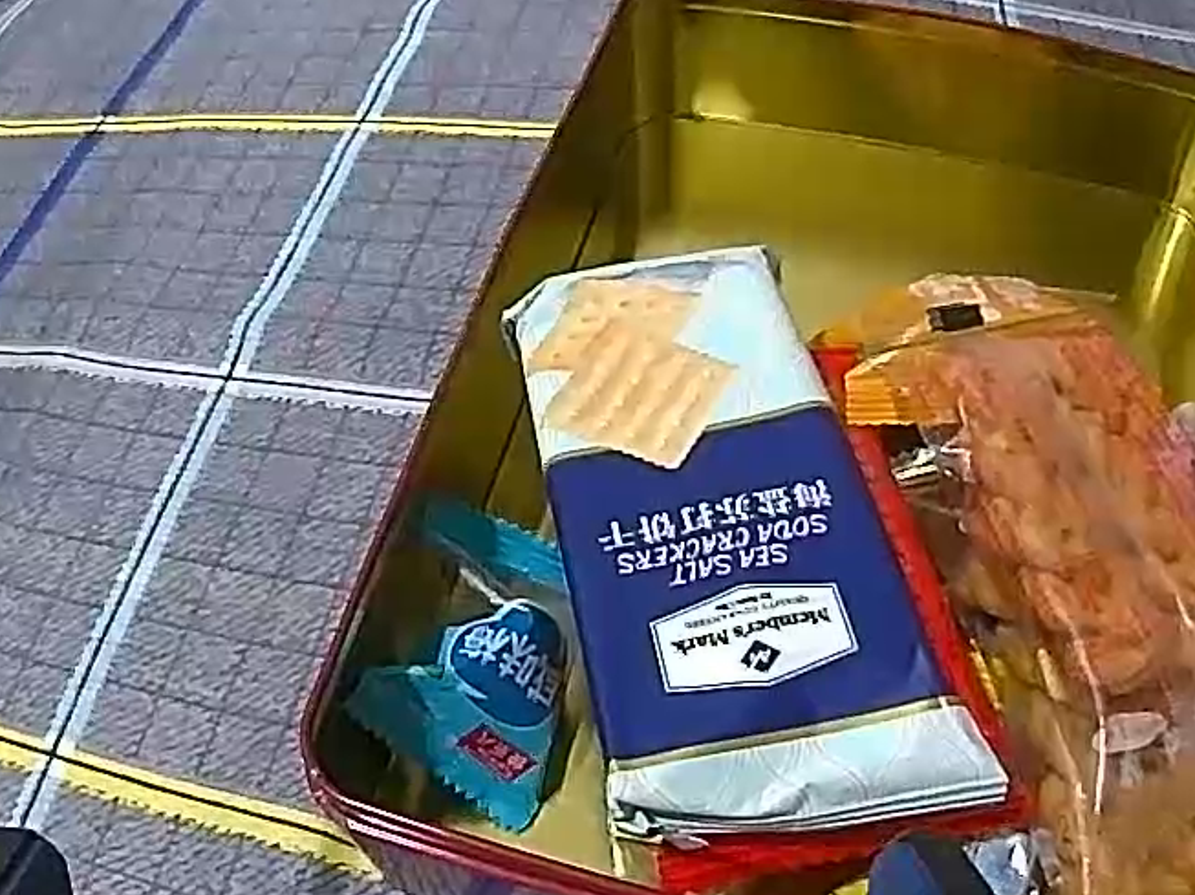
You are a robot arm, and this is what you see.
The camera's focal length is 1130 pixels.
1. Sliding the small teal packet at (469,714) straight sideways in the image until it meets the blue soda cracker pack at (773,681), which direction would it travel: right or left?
right
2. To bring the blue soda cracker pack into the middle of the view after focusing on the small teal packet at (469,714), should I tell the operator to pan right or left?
right
